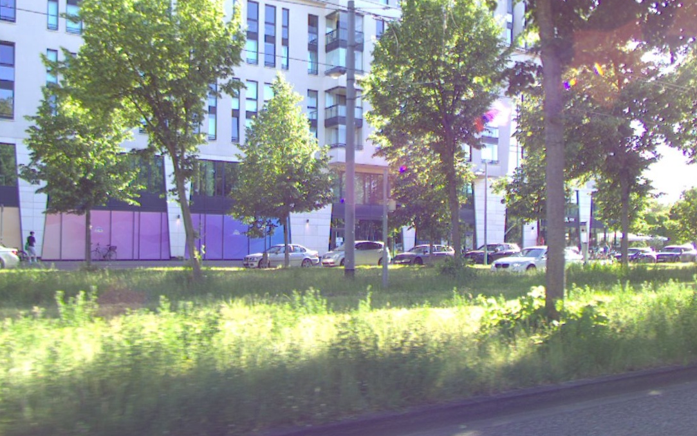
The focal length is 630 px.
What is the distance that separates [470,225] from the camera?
6018cm

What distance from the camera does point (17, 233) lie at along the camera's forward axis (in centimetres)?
3652

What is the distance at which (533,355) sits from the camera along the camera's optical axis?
22.4 ft

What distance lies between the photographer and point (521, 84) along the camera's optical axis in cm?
910

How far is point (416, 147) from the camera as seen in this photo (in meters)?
37.8

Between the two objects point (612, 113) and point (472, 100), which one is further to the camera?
point (612, 113)

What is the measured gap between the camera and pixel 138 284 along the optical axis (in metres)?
15.1

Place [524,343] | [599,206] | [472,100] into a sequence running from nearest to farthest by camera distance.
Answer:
[524,343] < [472,100] < [599,206]

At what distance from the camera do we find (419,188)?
3696 centimetres

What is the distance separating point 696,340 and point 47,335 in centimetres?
728

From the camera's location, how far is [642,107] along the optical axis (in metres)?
29.5

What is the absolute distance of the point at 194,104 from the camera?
15222 millimetres

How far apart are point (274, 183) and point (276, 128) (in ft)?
8.93

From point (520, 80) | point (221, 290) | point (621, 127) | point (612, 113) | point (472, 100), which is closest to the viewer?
point (520, 80)

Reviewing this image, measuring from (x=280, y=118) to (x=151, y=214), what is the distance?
1481 cm

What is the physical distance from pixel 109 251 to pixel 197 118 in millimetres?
26607

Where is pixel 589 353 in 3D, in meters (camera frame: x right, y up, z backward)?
(2.51, -1.37, -6.99)

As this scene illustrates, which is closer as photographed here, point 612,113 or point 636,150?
point 612,113

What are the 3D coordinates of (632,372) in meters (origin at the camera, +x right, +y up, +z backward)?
(2.85, -1.50, -6.77)

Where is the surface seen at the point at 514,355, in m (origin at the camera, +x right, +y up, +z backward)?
(1.67, -1.35, -6.68)

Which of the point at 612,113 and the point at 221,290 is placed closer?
the point at 221,290

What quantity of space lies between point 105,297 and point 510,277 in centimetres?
1462

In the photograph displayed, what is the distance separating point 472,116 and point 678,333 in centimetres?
1562
